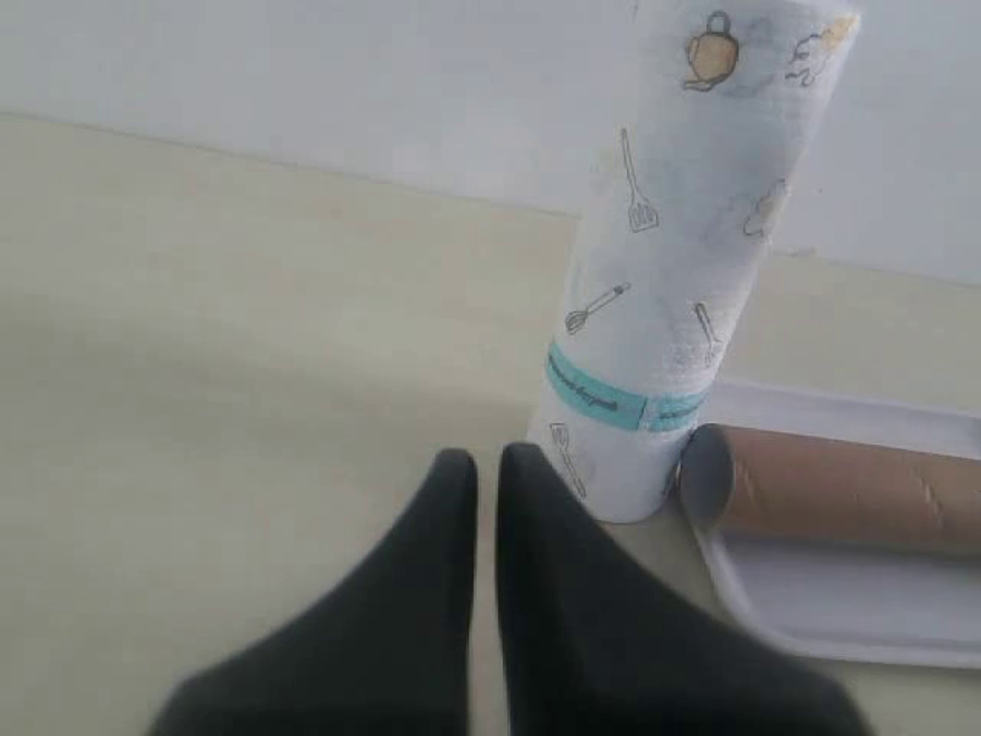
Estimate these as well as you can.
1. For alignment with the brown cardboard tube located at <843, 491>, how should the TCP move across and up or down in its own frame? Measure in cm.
To line the gripper up with the brown cardboard tube located at <843, 491> in its own frame, it should move 16.3 centimetres right and 12.0 centimetres down.
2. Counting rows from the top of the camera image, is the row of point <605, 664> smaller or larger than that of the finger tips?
The row number is larger for point <605, 664>.
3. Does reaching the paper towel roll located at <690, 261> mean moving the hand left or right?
For the paper towel roll located at <690, 261>, it's right.
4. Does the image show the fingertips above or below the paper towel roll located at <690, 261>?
In the image, the fingertips are below the paper towel roll located at <690, 261>.
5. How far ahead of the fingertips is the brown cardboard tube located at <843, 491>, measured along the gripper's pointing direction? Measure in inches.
Close to 8.0 inches.
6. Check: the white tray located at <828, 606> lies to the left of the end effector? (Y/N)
N
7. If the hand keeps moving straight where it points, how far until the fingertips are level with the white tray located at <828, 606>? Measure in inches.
7.4 inches ahead.
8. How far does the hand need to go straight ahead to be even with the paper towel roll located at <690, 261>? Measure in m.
Something like 0.188 metres.
